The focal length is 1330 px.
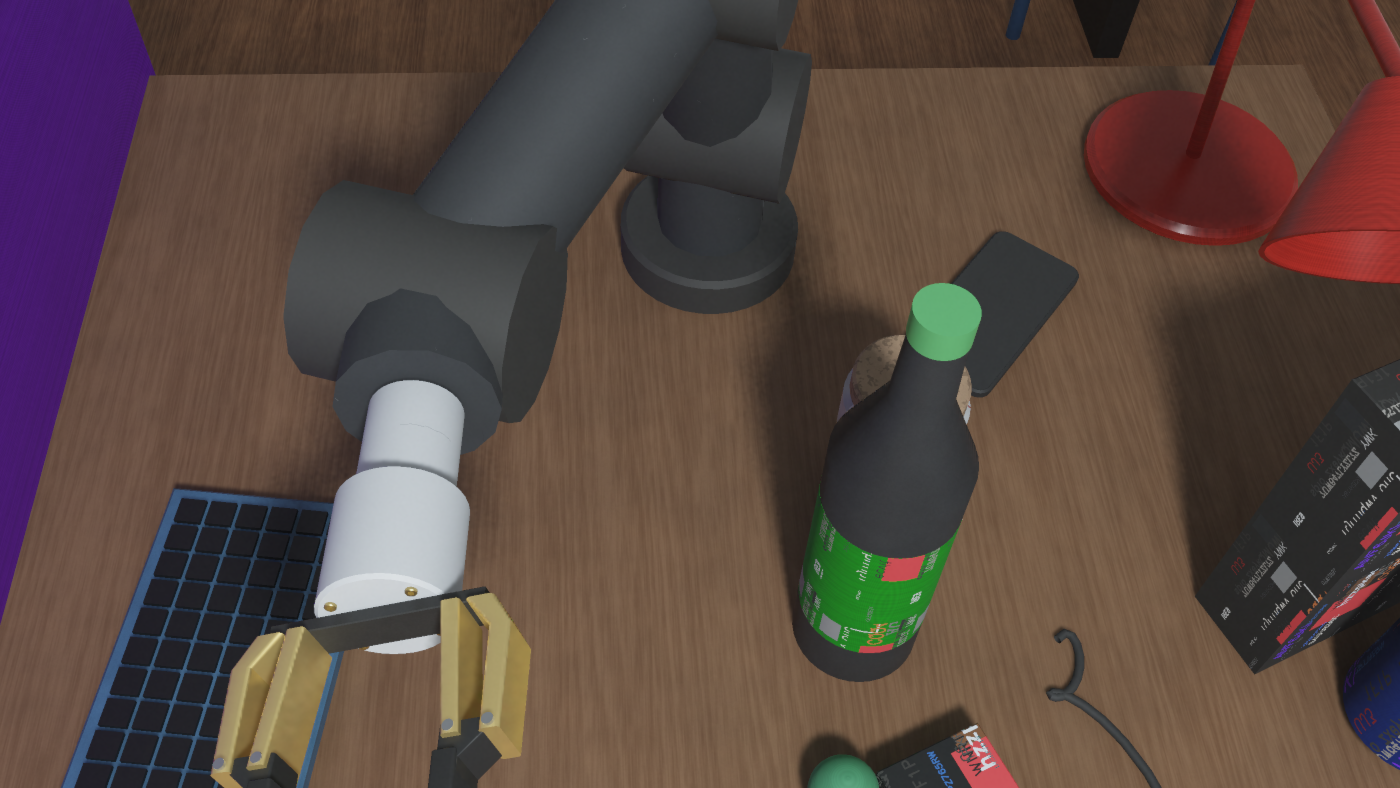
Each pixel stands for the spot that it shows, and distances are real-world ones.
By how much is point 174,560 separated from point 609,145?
15.20 inches

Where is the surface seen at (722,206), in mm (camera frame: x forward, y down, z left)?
(905, -127, -15)

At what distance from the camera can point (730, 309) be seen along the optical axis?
953mm

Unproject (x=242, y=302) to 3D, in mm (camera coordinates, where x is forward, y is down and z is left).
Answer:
(948, -65, 325)

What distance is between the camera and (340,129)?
3.464ft

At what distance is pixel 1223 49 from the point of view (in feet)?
3.265

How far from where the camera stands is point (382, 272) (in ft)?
1.994

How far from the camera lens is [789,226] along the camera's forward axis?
3.166 feet

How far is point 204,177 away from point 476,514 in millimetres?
377

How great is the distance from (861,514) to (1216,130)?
59.9cm

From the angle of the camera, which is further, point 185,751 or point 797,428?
point 797,428

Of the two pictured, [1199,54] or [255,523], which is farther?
[1199,54]

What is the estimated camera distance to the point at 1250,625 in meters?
0.795

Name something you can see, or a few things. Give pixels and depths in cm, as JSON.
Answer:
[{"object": "bottle", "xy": [891, 500], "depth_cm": 64.1}]

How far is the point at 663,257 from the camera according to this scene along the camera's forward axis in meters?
0.942

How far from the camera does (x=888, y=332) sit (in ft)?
3.135

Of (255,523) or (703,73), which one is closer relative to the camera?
(703,73)

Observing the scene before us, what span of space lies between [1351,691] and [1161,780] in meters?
0.129
